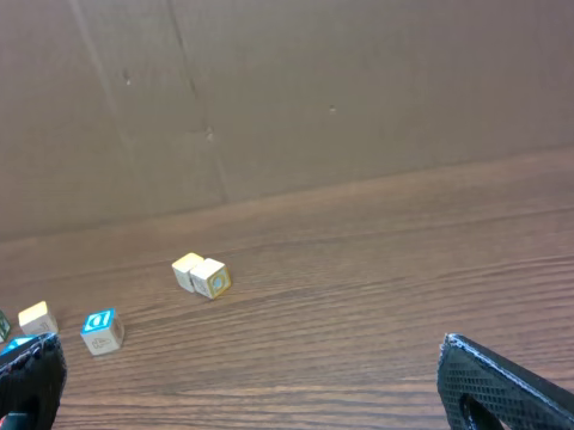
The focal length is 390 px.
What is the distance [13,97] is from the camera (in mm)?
590

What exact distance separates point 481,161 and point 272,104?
31.6 centimetres

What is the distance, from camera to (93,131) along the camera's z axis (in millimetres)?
608

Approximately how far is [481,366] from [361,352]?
0.836 ft

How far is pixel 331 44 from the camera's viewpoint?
0.53 meters

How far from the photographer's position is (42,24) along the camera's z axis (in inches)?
21.16

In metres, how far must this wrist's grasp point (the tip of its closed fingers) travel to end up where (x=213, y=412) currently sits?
0.24

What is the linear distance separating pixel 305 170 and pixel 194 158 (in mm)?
180

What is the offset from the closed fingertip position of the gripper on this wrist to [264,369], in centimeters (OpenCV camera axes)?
(-0.9, 9.5, 23.0)

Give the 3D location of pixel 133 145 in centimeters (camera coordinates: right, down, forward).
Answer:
(-25.2, -11.5, 61.3)

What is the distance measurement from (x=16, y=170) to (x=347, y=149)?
22.81 inches

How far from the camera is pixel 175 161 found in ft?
2.04

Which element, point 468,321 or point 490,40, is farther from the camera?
point 490,40

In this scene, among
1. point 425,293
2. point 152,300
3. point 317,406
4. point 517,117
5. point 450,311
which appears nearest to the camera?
point 317,406

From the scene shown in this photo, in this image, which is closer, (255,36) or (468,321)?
(468,321)

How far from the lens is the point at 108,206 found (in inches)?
26.27

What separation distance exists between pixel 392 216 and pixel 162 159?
0.37m

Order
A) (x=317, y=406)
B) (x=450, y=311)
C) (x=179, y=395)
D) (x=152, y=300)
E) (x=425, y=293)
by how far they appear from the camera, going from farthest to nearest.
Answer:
(x=152, y=300) → (x=425, y=293) → (x=450, y=311) → (x=179, y=395) → (x=317, y=406)

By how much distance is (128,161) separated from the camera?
62.7 centimetres

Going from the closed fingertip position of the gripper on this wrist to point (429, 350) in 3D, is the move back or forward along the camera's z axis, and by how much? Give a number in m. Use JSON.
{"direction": "forward", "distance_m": 0.219}

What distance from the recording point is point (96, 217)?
0.68 metres

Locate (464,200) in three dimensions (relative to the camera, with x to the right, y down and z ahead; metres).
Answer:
(0.219, -0.019, 0.505)

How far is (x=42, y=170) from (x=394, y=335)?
0.63 meters

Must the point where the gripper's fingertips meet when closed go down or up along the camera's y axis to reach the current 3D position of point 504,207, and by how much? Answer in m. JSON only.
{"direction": "up", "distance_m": 0.044}

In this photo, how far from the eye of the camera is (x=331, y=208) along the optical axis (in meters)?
0.56

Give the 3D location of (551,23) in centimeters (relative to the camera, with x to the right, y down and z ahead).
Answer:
(32.6, -23.8, 51.1)

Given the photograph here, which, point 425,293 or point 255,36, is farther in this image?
point 255,36
